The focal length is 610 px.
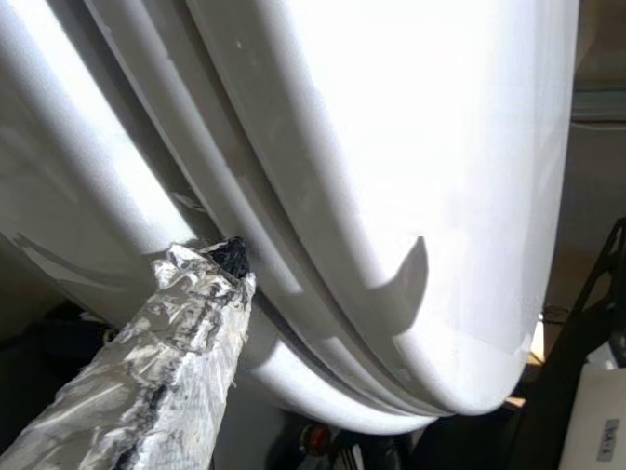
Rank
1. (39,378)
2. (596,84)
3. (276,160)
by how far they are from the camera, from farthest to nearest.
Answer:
(596,84) > (39,378) > (276,160)

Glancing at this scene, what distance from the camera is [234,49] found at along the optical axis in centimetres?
10.8

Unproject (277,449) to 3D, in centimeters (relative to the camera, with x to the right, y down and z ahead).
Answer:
(-2.6, 16.7, 46.9)

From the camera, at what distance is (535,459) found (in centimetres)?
38.9

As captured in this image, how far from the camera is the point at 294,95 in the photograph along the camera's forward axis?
0.112 m

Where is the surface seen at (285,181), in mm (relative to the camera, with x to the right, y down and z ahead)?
(-5, -10, 122)

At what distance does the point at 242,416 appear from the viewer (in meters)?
0.413

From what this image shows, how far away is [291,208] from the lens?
0.414ft

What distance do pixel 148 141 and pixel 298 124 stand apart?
1.08 inches

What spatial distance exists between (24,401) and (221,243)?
0.391 m

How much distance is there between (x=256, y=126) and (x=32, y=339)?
38.9cm

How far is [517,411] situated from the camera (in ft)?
1.526

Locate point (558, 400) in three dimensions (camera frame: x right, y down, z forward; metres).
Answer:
(0.188, 0.127, 0.430)

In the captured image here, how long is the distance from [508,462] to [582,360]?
0.125 m

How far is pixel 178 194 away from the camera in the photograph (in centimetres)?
12.5

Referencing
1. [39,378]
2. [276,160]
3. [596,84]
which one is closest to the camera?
[276,160]

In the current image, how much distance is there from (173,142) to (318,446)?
43.8cm

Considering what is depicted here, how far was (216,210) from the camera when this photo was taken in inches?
4.92

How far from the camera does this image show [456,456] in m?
0.451

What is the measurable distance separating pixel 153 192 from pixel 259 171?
0.020 meters

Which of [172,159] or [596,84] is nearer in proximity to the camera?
[172,159]

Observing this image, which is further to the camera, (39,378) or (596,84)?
(596,84)
